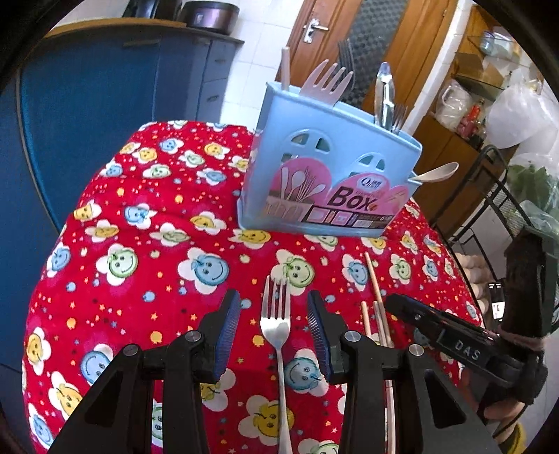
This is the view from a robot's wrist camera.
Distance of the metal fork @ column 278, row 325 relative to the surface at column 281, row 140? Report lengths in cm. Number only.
14.0
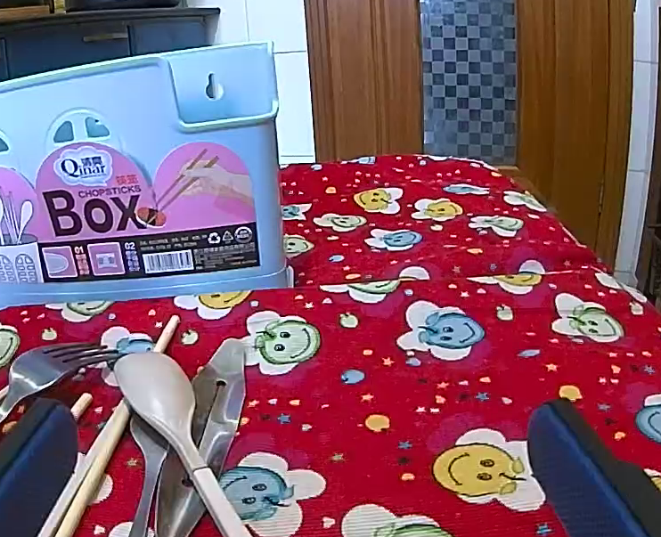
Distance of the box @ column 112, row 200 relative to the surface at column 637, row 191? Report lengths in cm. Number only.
142.3
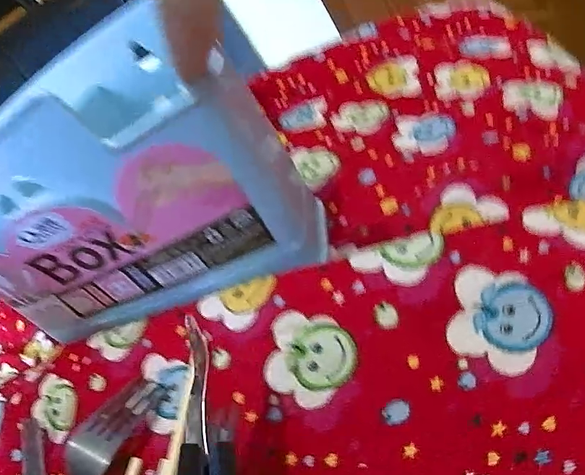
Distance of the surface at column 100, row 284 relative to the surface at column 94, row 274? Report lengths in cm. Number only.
0.8
